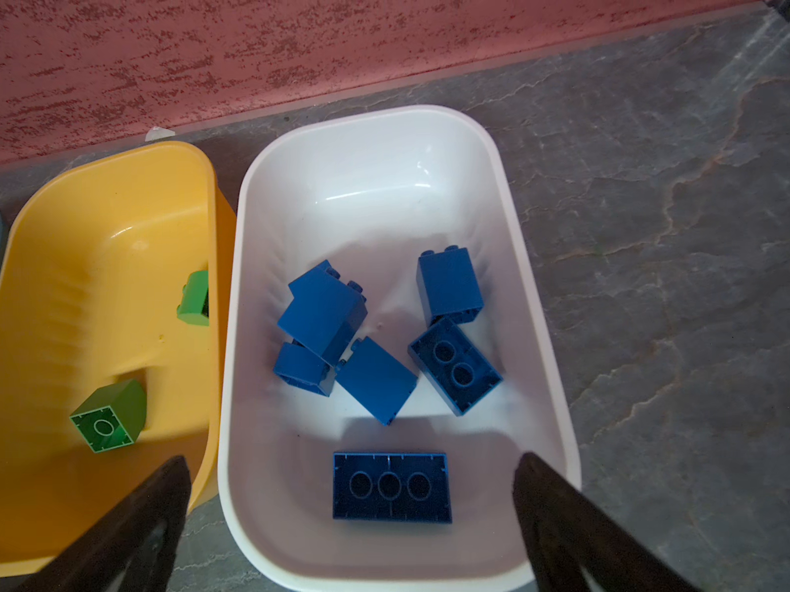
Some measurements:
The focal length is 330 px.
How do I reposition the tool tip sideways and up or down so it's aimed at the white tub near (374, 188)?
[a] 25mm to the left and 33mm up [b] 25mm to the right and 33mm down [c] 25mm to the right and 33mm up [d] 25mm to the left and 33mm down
c
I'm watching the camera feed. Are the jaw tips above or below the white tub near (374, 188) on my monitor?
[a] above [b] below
b
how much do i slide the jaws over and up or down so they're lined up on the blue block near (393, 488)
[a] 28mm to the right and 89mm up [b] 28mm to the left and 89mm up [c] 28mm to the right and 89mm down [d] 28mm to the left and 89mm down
c
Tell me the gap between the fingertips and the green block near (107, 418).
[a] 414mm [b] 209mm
b
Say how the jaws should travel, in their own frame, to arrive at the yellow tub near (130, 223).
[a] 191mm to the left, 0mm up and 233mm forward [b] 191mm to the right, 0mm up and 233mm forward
a
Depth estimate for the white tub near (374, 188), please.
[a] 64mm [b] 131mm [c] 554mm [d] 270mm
d
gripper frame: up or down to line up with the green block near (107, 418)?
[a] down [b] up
a
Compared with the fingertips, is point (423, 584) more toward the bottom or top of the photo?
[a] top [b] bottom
b
